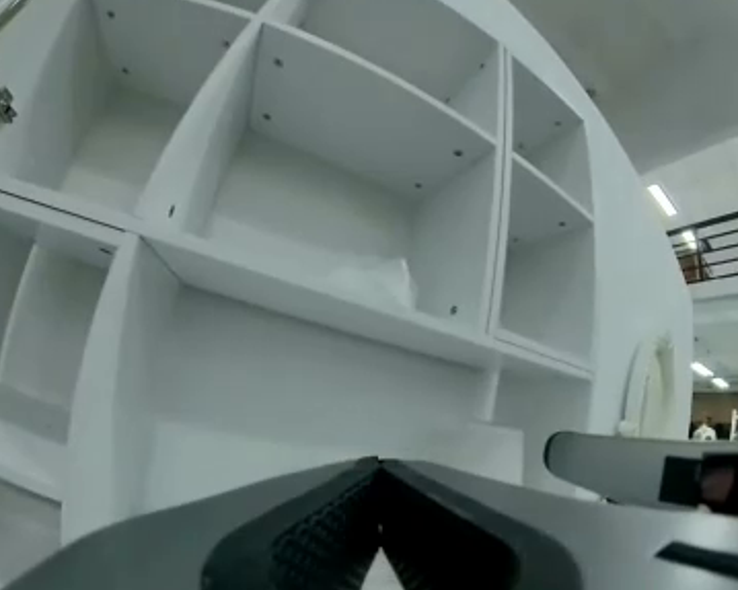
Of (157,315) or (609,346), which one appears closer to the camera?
(157,315)

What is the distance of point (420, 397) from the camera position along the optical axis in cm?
62.5

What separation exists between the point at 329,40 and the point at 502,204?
585mm

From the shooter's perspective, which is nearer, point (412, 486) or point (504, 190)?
point (412, 486)

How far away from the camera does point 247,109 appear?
487 mm

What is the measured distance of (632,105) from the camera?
10.645 feet

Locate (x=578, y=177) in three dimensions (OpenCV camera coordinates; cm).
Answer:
(48.7, -27.7, 61.9)

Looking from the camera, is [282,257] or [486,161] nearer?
[486,161]

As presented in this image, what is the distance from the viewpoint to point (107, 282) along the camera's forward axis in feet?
0.773

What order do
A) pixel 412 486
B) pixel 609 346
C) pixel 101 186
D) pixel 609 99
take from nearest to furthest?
pixel 412 486
pixel 101 186
pixel 609 346
pixel 609 99

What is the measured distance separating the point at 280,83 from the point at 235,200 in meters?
0.214

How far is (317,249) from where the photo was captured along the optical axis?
57.3 centimetres

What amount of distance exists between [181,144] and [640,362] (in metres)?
1.515

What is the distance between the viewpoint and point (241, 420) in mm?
485

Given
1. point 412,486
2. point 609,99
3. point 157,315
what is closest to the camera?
point 412,486

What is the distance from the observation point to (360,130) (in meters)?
0.505

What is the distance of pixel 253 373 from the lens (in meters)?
0.504

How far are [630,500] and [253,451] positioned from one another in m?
0.532

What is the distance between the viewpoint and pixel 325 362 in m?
0.556

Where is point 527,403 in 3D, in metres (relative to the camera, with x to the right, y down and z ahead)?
(0.341, 0.235, 0.604)

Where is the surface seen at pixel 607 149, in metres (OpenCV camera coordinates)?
(1.158, -0.724, 1.217)

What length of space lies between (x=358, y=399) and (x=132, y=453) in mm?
387

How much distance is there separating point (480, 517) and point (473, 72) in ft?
2.696
